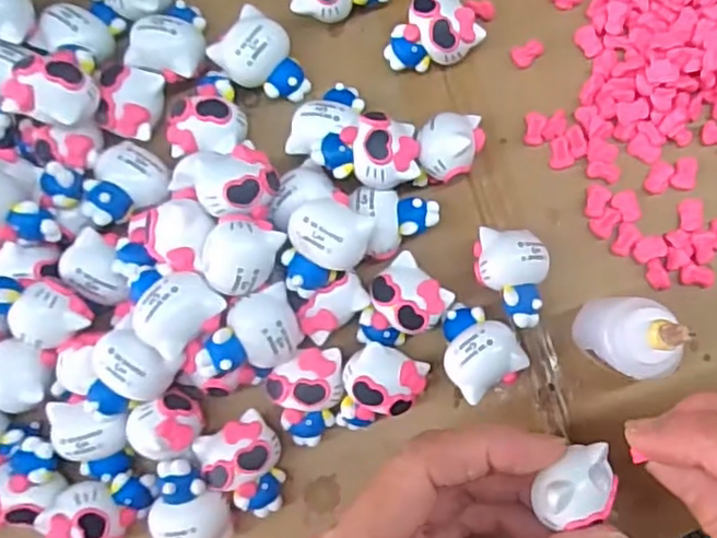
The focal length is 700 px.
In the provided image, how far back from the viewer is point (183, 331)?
0.773ft

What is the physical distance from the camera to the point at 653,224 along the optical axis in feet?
0.809

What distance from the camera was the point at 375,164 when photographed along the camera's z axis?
0.778 ft

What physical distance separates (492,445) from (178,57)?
0.600 feet

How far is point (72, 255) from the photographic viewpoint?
10.60 inches

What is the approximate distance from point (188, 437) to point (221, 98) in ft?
0.396

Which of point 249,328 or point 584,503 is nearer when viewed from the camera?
point 584,503

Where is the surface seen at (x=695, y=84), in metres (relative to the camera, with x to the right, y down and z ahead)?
(0.123, -0.068, 0.240)

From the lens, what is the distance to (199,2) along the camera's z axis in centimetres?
29.4

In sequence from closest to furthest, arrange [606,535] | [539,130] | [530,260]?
[606,535] → [530,260] → [539,130]

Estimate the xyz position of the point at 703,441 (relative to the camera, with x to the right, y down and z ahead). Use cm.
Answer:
(8.6, 4.3, 16.3)

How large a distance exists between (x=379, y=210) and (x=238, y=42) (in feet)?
0.268

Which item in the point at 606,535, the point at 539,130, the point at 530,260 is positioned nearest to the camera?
the point at 606,535

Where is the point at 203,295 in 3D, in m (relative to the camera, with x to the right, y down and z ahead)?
(-0.047, 0.009, 0.236)

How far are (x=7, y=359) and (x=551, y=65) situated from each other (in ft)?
0.726

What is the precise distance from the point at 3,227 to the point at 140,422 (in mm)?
79

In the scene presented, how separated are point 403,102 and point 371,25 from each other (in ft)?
0.112

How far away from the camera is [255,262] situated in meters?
0.233

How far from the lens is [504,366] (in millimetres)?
231

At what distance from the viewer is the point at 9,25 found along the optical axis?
0.903 feet

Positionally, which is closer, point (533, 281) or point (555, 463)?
point (555, 463)

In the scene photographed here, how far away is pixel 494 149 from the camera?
0.263 metres

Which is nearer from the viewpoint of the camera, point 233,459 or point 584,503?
point 584,503
